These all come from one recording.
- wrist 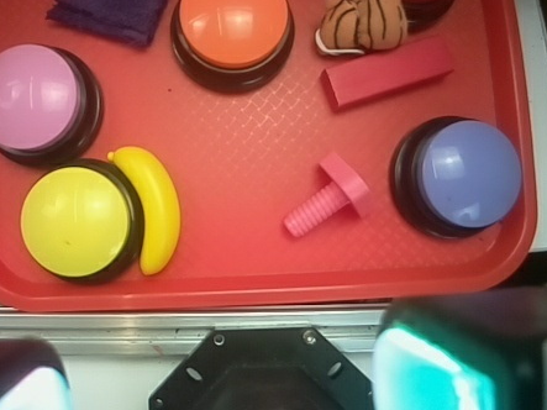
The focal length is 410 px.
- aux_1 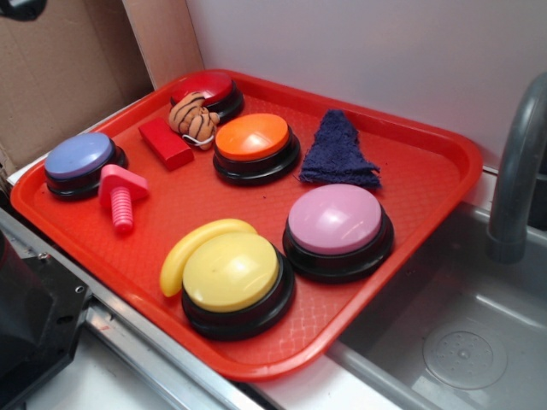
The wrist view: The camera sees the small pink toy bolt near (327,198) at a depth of 27.6 cm.
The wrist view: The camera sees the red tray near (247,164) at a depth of 29.2 cm.
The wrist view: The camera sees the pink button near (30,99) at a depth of 24.2 cm.
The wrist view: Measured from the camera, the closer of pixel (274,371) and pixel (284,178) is pixel (274,371).
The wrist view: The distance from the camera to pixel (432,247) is 30.6 cm.
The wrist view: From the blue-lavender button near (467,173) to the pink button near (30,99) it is 28.7 cm.
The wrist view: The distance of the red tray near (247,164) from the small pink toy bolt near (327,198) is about 6.1 cm.
